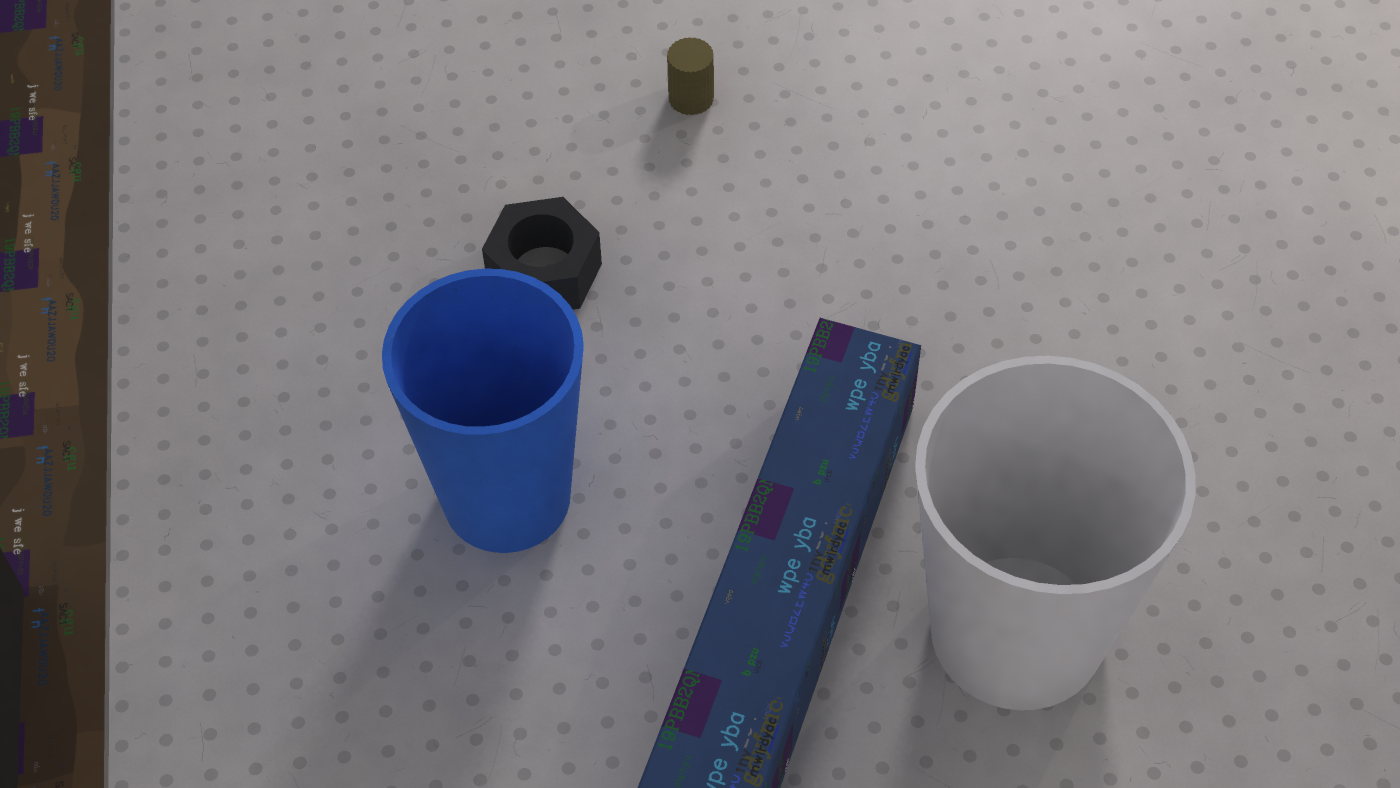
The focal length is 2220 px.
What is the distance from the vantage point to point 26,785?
5.752 ft

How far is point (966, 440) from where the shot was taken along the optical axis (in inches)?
28.04

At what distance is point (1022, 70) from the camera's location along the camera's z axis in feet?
2.962

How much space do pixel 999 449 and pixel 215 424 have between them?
289 mm

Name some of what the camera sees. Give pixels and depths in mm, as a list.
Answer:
- cup (1047, 514): 752 mm
- nut (547, 231): 847 mm

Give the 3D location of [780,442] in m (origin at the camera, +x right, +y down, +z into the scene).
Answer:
(0.027, 0.017, 0.757)

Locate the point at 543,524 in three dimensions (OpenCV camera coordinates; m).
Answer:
(-0.054, 0.045, 0.772)

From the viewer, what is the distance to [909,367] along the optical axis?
77.3cm

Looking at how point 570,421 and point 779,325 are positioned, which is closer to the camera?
point 570,421

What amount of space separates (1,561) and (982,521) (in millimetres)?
1230

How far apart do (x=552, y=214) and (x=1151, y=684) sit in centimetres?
28.0

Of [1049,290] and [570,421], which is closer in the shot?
[570,421]

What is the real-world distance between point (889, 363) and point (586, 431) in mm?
116

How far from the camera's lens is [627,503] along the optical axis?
31.20 inches

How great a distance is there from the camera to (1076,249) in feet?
2.797

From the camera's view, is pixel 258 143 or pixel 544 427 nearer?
pixel 544 427

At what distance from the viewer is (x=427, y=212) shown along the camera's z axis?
2.840 ft

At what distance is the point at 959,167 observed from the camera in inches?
34.46
